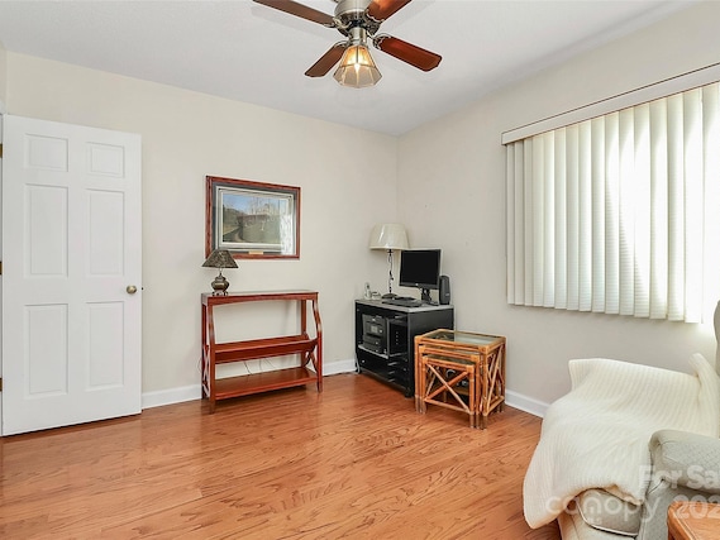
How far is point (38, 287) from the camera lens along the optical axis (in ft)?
8.14

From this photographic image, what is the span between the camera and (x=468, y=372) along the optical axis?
8.40 ft

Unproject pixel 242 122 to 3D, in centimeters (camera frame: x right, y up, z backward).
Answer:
(-103, 130, -332)

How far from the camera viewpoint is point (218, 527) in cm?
158

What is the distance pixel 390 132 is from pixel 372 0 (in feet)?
8.59

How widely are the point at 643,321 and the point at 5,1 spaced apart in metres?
3.98

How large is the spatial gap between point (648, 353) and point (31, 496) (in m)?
3.32

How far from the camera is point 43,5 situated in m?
2.08

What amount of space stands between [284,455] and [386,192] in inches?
112

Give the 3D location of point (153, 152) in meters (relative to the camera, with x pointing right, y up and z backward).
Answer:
(-1.62, 0.92, -2.97)

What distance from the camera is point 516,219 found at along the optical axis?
286 cm

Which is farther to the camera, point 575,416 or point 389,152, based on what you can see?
point 389,152

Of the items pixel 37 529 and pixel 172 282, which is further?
pixel 172 282

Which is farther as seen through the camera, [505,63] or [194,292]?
[194,292]

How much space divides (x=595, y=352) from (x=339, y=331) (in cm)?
224

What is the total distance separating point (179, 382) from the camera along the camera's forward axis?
3.08m

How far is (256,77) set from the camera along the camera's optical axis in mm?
2862

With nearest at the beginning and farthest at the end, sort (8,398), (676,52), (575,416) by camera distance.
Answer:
(575,416)
(676,52)
(8,398)

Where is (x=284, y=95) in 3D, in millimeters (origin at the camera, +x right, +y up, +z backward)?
(-636, 1466, -3161)

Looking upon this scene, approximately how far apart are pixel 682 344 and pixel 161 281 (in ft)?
11.5

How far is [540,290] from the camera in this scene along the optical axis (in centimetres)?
270

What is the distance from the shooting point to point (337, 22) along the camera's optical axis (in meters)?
1.57

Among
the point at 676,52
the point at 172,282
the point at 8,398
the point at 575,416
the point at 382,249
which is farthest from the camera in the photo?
the point at 382,249
